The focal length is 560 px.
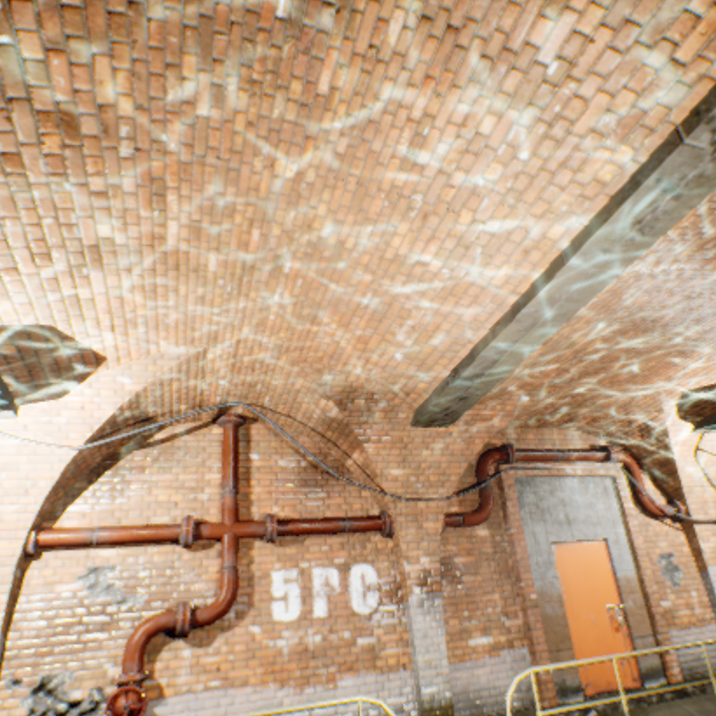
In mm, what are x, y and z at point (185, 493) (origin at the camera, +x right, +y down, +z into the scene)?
(-2178, 1754, 7293)

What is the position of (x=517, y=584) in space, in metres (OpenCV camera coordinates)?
(2.35, 3.32, 7.82)

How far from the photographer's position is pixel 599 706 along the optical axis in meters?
7.23

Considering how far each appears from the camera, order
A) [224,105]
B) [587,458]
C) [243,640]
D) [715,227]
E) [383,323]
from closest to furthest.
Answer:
[224,105] → [715,227] → [383,323] → [243,640] → [587,458]

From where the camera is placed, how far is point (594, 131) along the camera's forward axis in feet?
11.8

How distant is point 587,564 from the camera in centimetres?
825

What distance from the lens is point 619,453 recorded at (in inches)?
365

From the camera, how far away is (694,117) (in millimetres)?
3322

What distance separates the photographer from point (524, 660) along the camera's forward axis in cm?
736

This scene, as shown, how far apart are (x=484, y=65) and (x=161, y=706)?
6.85 m

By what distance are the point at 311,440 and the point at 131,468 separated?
2.35 metres

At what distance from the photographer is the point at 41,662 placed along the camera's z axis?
6.07m

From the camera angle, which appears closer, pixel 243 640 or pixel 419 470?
pixel 243 640

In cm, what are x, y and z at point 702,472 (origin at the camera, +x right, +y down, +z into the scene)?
(598, 198, 908)

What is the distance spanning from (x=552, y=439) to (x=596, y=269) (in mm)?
5408

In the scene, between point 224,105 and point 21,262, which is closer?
point 224,105

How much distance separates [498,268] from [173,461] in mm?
4960

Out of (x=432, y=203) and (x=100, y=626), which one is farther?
(x=100, y=626)

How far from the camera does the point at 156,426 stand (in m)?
6.85

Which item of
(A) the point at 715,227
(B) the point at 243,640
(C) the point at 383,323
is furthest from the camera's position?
(B) the point at 243,640

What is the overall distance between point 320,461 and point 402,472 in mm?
1135

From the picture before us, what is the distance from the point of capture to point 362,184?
13.7 feet

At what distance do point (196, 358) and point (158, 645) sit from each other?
331 cm
